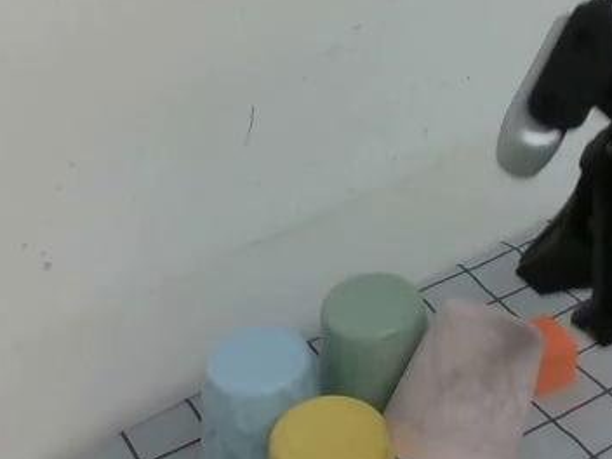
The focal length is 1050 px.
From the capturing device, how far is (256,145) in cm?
71.2

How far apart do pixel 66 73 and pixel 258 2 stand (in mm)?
126

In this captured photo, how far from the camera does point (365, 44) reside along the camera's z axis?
71.9 cm

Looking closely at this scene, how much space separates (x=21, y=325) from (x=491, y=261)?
0.403 m

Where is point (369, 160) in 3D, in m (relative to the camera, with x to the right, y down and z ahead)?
(0.047, -0.051, 0.774)

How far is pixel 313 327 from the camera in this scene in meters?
0.829

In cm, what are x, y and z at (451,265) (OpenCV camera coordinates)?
(12.2, 3.0, 88.1)

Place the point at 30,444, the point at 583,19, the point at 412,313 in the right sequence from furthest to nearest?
the point at 30,444 > the point at 412,313 > the point at 583,19

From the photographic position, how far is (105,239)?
0.687 meters

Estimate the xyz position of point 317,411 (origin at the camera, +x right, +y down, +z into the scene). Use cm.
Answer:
(0.6, 9.3, 54.7)

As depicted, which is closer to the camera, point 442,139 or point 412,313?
point 412,313

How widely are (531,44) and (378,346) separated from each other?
33.1 cm

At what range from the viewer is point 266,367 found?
582mm

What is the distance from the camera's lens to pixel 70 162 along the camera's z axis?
2.116 feet

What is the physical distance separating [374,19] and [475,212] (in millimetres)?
221

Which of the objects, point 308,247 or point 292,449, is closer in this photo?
point 292,449

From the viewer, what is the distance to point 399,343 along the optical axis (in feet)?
1.938

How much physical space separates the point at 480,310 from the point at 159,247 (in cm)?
23.7

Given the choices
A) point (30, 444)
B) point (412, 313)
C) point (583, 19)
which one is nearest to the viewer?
point (583, 19)

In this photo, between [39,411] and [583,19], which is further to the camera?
[39,411]

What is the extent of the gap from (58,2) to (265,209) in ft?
0.712

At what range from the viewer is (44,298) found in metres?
0.686

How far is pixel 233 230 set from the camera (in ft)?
2.424
